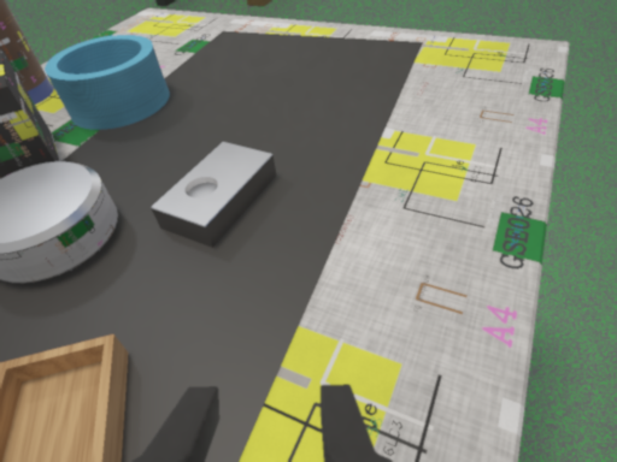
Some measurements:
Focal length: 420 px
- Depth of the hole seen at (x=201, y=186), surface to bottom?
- approx. 0.2 in
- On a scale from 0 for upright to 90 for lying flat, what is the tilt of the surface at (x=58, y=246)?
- approx. 0 degrees
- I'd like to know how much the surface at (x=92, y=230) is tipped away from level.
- approx. 90 degrees
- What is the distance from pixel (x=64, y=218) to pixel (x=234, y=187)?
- approx. 4.0 in
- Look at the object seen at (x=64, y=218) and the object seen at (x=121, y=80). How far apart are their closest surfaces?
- approx. 3.8 in
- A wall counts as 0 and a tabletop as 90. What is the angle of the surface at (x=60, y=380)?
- approx. 90 degrees
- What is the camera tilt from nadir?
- approx. 45 degrees
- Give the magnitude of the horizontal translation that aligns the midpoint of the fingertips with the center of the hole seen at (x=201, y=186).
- approx. 7.3 in
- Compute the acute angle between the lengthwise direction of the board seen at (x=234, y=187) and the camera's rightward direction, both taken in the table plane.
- approx. 62 degrees
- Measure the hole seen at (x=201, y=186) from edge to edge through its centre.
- approx. 0.9 in
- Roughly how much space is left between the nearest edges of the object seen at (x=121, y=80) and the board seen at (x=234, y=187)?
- approx. 4.7 in
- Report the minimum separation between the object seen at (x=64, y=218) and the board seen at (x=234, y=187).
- approx. 1.2 in
